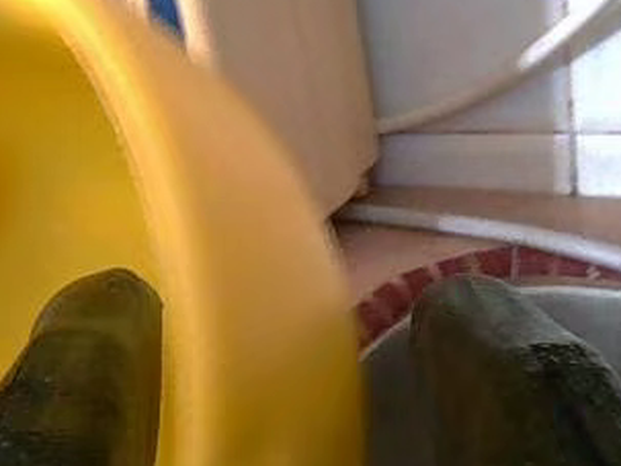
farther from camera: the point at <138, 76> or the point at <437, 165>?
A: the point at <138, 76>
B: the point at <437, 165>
B

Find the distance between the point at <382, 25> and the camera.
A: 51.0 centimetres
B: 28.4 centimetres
A

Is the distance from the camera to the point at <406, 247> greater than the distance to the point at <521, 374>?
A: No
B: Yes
B

